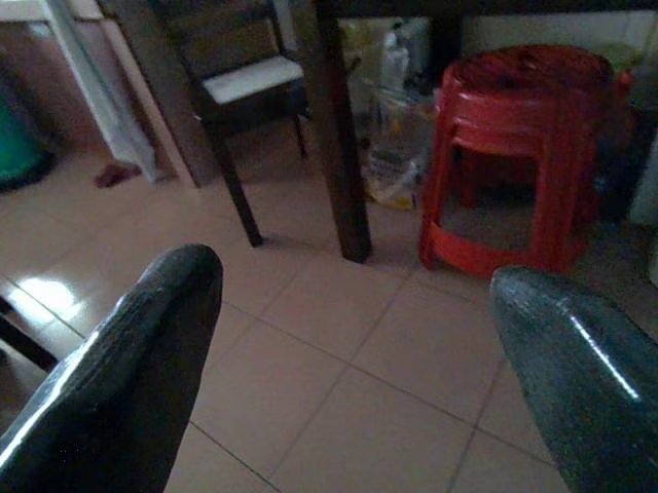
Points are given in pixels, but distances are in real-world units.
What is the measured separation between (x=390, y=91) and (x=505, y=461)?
2.866 ft

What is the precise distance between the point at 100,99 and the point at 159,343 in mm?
1552

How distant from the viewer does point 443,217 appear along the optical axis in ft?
3.877

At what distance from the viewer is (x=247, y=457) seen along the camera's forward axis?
2.594 feet

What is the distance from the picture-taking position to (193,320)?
0.081 meters

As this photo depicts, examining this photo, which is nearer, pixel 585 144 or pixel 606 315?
pixel 606 315

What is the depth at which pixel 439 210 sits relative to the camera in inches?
36.90

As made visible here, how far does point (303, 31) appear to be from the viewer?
735mm

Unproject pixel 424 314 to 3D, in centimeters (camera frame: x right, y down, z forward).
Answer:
(20.7, 15.8, 95.5)

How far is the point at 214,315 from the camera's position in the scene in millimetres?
98

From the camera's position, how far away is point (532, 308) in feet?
0.265

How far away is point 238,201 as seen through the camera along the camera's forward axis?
44.11 inches

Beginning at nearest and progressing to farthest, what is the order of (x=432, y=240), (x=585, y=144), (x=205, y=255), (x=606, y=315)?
(x=606, y=315)
(x=205, y=255)
(x=585, y=144)
(x=432, y=240)

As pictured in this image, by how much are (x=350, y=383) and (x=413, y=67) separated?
2.864ft

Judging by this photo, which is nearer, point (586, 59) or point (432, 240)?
point (586, 59)

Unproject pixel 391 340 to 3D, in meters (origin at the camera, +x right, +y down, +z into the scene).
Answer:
(0.127, 0.210, 0.922)

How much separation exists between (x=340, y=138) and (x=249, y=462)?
26.16 inches

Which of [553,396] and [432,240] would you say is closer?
[553,396]

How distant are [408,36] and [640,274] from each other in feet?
2.687

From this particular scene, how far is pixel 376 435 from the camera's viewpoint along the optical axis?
788 millimetres

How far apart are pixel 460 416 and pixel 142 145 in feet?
4.458

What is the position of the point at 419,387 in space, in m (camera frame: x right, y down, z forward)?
(0.174, 0.287, 0.840)

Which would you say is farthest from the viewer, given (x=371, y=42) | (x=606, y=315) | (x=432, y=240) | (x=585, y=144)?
(x=371, y=42)
